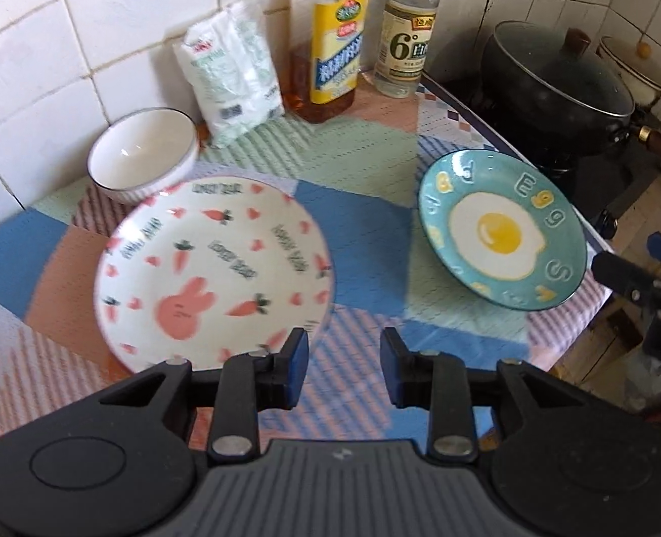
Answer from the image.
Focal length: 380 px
How far into the scene is point (173, 48), counting from the camera?
=> Roughly 32.9 centimeters.
Which is farther away in this picture, point (93, 406) or point (435, 194)?
=> Point (435, 194), I'd say.
So how far away from us is point (288, 37) in this picture?
=> That's 38.7 centimeters.
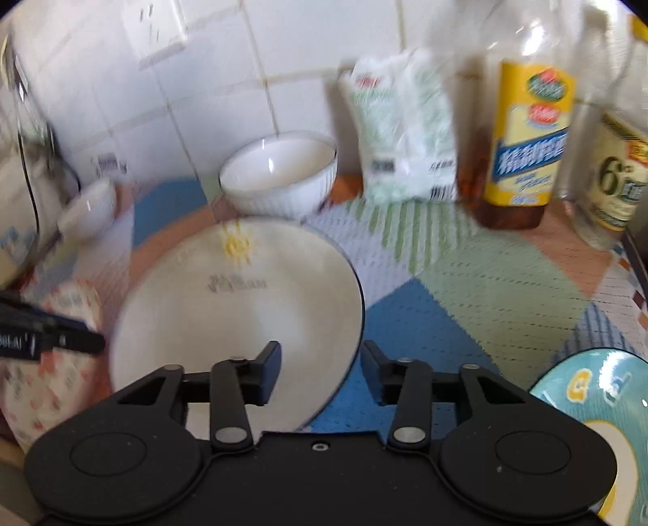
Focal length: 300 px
How far into the scene is point (205, 300), counting from the camera?
=> Roughly 25.0 centimeters.
Which is farther away in this picture, point (381, 152) or point (101, 198)?
=> Point (101, 198), I'd say.
So how far away from us is point (127, 79) in this picture?
=> That's 29.0 centimeters.
